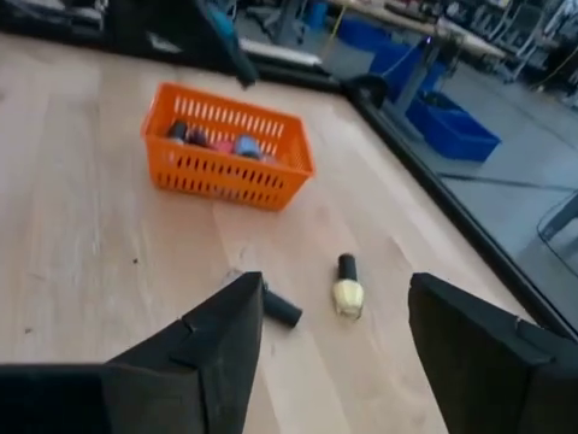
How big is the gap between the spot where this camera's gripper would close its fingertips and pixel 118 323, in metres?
0.190

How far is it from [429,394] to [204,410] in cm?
26.8

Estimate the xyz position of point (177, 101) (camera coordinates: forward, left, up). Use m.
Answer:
(0.401, 0.113, 0.117)

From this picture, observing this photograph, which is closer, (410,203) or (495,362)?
(495,362)

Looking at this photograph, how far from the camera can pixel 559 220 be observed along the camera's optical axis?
2.447 m

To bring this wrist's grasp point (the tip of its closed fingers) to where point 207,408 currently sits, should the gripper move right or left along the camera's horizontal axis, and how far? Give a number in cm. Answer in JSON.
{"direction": "left", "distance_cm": 2.6}

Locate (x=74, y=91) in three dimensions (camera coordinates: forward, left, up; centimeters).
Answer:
(43.1, 23.5, 13.8)

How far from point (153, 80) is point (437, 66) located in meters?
3.196

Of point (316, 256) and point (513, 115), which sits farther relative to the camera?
point (513, 115)

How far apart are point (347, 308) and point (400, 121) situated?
10.043ft

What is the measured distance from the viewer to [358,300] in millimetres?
309

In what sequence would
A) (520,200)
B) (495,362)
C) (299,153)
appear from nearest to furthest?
(495,362)
(299,153)
(520,200)

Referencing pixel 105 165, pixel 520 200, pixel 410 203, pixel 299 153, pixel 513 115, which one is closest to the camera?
pixel 105 165

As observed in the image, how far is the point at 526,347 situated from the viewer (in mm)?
63

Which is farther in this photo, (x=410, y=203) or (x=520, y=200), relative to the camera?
(x=520, y=200)

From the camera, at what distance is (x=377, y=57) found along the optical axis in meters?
3.398

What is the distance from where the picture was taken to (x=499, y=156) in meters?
3.345

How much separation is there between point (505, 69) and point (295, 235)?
5.774 meters

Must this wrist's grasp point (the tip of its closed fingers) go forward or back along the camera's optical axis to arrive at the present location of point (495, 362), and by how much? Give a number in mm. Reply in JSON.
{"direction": "back", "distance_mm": 42}

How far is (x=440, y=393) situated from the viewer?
3.42 inches

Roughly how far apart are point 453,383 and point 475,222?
1.443 feet

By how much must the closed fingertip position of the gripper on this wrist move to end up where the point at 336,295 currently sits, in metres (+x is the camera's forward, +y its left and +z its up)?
(0.206, -0.026, -0.044)

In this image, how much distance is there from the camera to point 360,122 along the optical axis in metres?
0.635

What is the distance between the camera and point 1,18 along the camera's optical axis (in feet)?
1.550

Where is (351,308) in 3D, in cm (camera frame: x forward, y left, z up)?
(30.4, -4.9, -7.1)

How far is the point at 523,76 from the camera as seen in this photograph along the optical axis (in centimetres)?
489.3

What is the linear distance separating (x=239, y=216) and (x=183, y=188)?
56 millimetres
